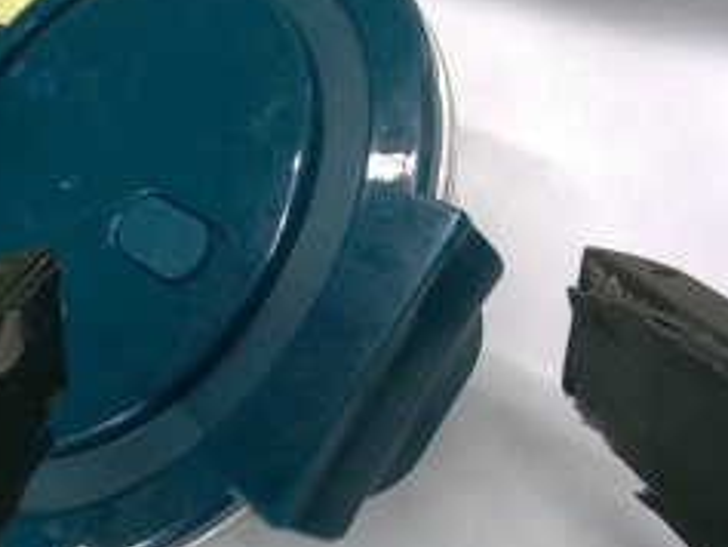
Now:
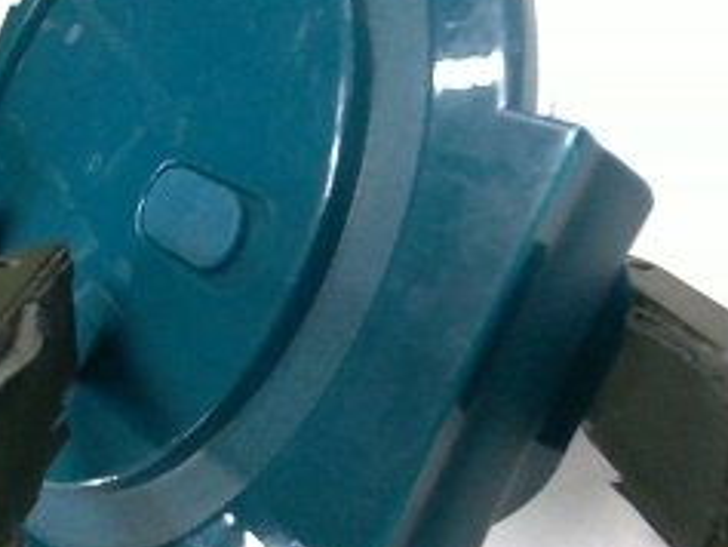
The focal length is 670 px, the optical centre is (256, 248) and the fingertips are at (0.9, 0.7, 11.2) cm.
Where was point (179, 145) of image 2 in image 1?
[157, 180]
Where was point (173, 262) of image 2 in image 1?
[142, 272]
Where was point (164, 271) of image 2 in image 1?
[133, 278]
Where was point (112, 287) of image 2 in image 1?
[82, 286]
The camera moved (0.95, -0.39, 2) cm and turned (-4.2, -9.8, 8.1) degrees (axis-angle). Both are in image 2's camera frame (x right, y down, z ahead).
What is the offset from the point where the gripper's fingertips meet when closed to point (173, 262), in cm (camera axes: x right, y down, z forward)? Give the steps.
Match in image 1: (142, 272)
Lens distortion: small
With the camera's turn undone = (142, 272) rotated by (4.2, 9.8, -8.1) degrees = (258, 230)
Parallax in x = 258 - 173 = 85 px
Pixels from centre = 258 - 256 = 2 px
Depth = (focal length * move right - pixels from centre * move ahead) / parallax = (670 * 0.95 - 2 * 2) / 85 = (636.5 - 4) / 85 = 632.5 / 85 = 7.4 cm
Right of the camera = (x - centre x) * depth / focal length = (173 - 256) * 7.4 / 670 = -0.9 cm
Down from the camera = (y - centre y) * depth / focal length = (262 - 248) * 7.4 / 670 = 0.2 cm
From the fingertips = (right, down, depth) - fingertips = (-0.9, 0.2, 7.4) - (0.9, 0.7, 11.2) = (-1.8, -0.5, -3.8) cm
Between the fingers? maybe
